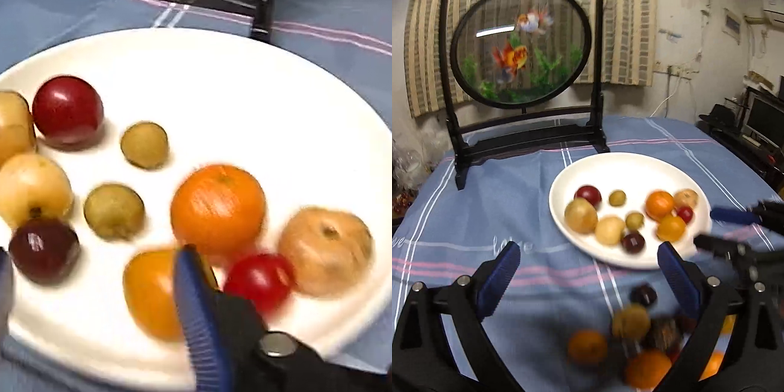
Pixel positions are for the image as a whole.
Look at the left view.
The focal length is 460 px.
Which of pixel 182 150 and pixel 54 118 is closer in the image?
pixel 54 118

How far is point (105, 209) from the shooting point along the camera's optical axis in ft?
0.687

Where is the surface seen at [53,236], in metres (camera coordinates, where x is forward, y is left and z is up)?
(0.192, 0.061, -0.018)

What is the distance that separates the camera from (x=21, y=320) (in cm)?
16.3

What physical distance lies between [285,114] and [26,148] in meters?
0.164

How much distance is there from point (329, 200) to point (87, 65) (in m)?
0.185

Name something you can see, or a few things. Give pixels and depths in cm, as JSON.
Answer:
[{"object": "white plate", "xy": [251, 73], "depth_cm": 31.0}, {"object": "dark plum", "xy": [43, 249], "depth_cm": 18.9}, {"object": "yellow-brown pear", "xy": [5, 129], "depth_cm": 21.8}]

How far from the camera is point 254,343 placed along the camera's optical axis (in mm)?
87

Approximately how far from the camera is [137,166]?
0.263 metres

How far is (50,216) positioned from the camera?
8.23 inches

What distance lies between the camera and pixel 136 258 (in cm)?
18.4

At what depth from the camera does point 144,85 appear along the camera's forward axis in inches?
12.13

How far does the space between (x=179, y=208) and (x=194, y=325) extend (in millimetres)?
107

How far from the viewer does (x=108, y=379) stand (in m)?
0.149

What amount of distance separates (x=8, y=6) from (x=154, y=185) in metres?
0.270

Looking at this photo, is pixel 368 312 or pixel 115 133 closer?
pixel 368 312

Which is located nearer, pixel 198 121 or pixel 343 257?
pixel 343 257

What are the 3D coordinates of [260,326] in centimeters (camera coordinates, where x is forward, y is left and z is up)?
(9.3, -1.4, -2.7)
